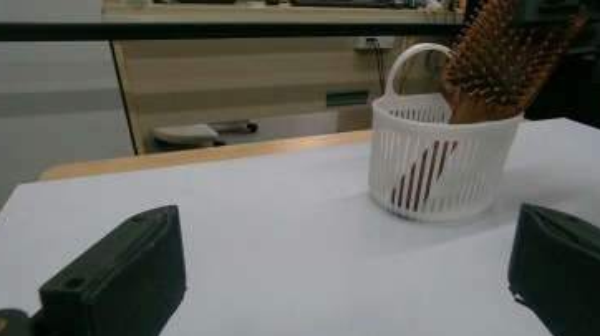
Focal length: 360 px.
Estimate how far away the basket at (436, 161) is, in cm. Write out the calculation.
True span: about 12.2 cm
Opposite edges: (373, 114), (505, 159)
Span in pixels = sqrt((505 - 373)^2 + (159 - 114)^2) = 139 px
Distance from the camera = focal length * true span / span in pixels = 360 * 12.2 / 139 = 31.6 cm
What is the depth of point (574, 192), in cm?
38.4
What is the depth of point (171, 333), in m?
0.216
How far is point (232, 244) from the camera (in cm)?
29.4
